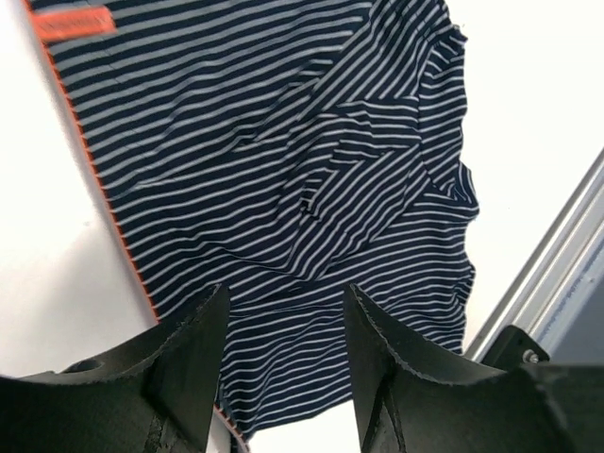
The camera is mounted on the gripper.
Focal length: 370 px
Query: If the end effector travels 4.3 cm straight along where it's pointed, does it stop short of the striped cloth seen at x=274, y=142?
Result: yes
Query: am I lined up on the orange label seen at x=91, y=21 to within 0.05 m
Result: no
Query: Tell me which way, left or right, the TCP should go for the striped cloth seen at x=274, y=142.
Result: left
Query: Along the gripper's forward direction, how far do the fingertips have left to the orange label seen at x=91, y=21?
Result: approx. 0.102 m
